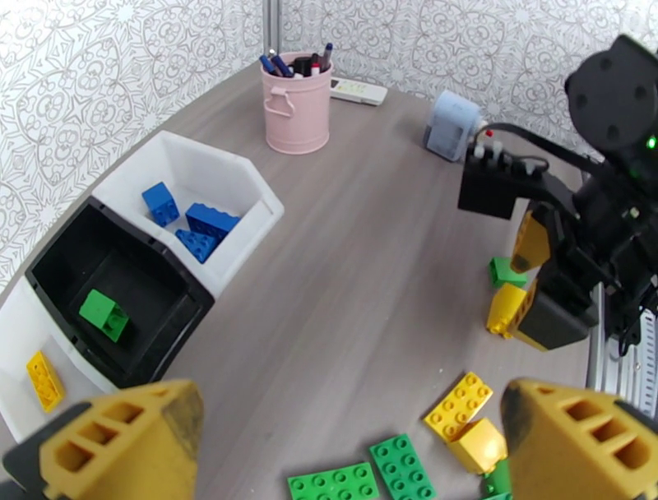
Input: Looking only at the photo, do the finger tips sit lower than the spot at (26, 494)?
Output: No.
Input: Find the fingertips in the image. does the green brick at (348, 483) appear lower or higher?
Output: The green brick at (348, 483) is lower in the image.
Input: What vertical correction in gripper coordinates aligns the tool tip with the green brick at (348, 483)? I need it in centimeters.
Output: Shift 17.2 cm down.
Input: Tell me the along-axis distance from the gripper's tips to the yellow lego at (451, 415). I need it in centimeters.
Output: That'd be 9.6 cm.
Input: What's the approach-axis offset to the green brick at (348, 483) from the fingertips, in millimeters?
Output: 41 mm.
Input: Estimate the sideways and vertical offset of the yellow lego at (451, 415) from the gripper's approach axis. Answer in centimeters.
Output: You'd move 8.8 cm right and 16.3 cm down.
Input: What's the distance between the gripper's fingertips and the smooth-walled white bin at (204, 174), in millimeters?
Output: 336 mm, roughly.
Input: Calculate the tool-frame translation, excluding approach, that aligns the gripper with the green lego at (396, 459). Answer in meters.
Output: You'd move 0.037 m right and 0.167 m down.
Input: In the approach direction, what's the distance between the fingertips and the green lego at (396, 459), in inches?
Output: Something like 2.4 in.
